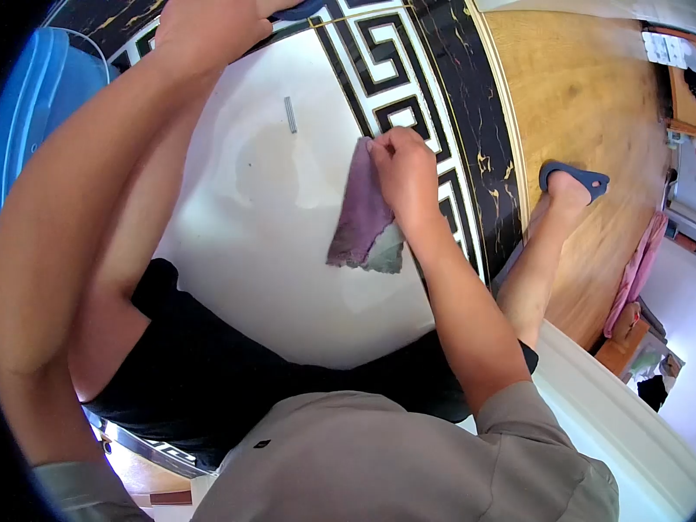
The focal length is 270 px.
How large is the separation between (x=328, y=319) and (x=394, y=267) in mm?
138

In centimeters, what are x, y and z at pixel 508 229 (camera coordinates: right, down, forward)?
(34.2, -6.6, 49.5)

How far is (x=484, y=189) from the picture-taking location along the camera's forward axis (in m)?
0.428

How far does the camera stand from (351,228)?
0.376 meters

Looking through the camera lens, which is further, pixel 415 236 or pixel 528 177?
pixel 528 177

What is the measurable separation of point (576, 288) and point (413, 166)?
108.3cm

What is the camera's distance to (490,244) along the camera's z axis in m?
0.494

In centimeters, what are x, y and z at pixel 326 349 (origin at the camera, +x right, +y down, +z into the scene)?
(-3.9, 15.2, 44.1)

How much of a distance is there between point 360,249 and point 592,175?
611 mm

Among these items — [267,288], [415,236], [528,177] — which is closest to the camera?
[415,236]

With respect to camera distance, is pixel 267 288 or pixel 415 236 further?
pixel 267 288

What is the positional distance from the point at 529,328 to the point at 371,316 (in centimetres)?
32.1

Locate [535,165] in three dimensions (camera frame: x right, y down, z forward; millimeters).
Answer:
(411, -213, 459)

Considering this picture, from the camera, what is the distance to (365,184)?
356mm

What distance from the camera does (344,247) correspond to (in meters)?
0.383

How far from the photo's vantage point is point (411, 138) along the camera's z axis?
283 millimetres

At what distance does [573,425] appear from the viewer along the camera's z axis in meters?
0.344

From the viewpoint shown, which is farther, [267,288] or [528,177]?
[528,177]

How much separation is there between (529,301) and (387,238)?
0.317 meters

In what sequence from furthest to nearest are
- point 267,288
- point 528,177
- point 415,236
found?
point 528,177, point 267,288, point 415,236

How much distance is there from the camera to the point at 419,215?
286mm

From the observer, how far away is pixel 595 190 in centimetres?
42.5

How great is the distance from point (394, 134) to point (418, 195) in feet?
0.272
